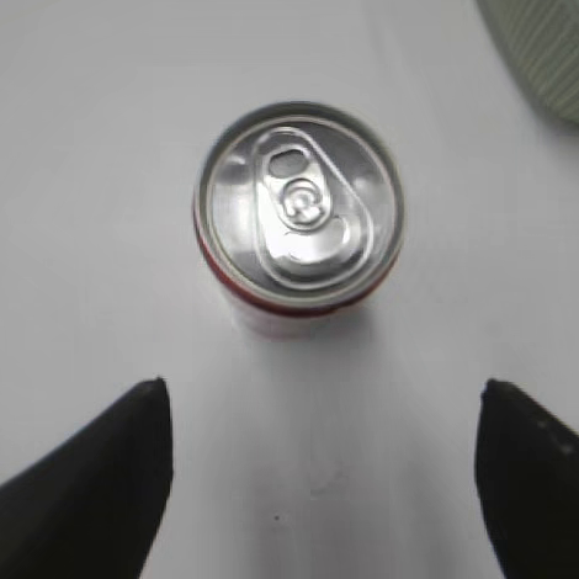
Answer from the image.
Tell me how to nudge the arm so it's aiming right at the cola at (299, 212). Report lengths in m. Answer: 0.006 to the left, 0.023 up
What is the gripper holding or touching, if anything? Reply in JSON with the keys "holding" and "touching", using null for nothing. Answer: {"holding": null, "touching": null}
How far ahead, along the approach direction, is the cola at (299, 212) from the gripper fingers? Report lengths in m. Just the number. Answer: 0.068
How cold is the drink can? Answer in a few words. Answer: Can't tell from the photo.
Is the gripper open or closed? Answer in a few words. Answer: It is open.
